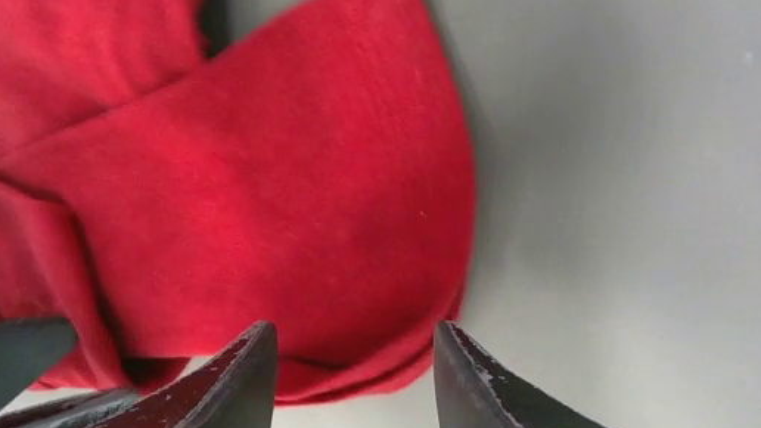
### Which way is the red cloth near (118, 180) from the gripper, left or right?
Left

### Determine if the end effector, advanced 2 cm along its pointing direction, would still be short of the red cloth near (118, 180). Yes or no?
Yes

